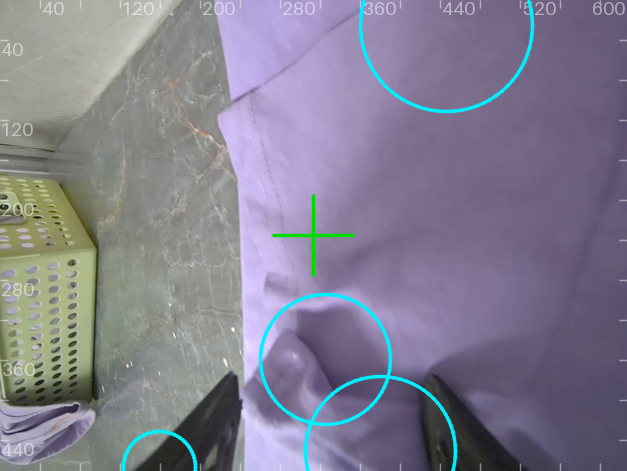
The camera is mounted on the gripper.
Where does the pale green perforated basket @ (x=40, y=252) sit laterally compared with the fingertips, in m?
Left 0.300 meters.
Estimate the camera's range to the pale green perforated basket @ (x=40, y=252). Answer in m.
0.274 meters.
